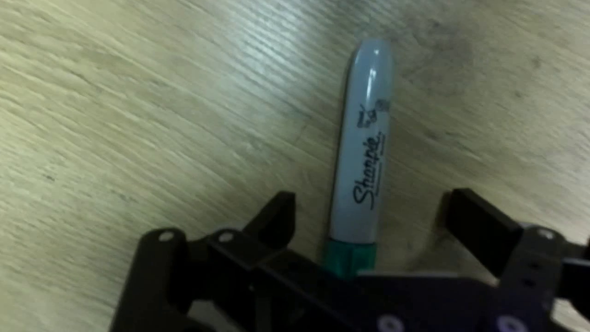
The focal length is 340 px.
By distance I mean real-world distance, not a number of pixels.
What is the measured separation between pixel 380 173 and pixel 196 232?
0.087 metres

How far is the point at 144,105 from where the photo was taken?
0.149 m

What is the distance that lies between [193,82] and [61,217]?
0.083 m

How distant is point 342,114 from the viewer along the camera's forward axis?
15.7 cm

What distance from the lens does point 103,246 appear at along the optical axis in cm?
15.0

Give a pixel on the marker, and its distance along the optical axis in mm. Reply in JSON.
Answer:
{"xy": [362, 155], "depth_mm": 146}

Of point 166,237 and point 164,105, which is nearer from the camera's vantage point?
point 166,237

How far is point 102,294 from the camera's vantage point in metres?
0.151

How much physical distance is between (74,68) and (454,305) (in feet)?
0.549

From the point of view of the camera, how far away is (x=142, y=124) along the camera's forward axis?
14.9 cm

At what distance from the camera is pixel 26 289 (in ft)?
0.487

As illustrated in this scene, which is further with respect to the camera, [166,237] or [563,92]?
[563,92]

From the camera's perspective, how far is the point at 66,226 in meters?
0.149

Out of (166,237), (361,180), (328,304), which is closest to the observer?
(328,304)

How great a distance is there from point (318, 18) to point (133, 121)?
0.094 meters

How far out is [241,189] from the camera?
0.154 metres

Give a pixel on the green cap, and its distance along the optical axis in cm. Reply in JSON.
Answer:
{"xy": [351, 254], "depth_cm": 14.8}

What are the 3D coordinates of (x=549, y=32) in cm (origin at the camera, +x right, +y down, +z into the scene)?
(12.1, -6.5, 16.3)

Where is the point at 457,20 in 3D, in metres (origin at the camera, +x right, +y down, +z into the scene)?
(0.075, -0.069, 0.158)
